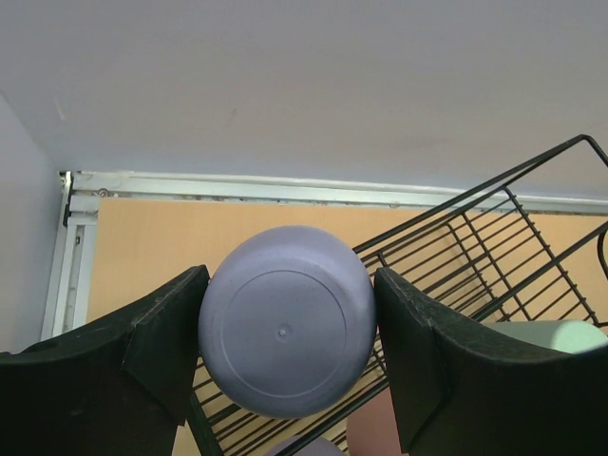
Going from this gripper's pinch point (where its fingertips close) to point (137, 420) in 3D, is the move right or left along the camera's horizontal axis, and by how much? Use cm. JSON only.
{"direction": "left", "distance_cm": 3.2}

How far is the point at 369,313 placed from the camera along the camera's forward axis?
0.376 feet

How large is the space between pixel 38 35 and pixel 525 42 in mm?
423

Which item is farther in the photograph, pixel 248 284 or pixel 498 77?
pixel 498 77

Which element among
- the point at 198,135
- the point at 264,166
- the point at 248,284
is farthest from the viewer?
the point at 264,166

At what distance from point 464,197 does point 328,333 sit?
0.23 m

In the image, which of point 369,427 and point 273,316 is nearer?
point 273,316

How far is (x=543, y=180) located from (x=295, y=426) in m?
0.55

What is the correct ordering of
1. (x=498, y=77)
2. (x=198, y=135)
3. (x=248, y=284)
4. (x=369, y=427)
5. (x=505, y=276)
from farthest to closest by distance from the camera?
(x=505, y=276), (x=198, y=135), (x=498, y=77), (x=369, y=427), (x=248, y=284)

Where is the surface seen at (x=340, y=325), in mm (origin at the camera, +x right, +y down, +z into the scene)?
(10, 28, 112)

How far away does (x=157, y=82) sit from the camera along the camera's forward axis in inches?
13.98

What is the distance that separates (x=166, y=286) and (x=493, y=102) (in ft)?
1.41

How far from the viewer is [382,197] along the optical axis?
22.92 inches

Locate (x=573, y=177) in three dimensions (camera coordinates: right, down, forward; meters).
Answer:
(0.445, -0.094, 0.614)

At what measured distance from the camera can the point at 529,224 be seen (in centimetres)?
45.4

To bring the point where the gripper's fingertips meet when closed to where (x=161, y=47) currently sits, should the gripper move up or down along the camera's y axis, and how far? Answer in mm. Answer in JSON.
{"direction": "up", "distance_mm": 178}

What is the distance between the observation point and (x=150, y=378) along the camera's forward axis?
0.294ft

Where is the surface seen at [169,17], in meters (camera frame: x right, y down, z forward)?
(-0.110, -0.172, 0.294)

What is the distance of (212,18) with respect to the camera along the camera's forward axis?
29.8cm

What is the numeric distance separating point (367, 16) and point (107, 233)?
14.57 inches

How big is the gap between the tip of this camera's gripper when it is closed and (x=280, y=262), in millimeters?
39

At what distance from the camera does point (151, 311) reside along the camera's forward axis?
0.10 m

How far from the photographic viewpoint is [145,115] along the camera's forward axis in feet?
1.30

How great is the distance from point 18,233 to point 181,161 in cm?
19.3

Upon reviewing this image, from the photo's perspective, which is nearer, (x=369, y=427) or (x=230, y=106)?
(x=369, y=427)

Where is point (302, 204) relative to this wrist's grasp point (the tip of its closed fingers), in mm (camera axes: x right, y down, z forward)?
(0, -57, 388)

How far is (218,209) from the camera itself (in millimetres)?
495
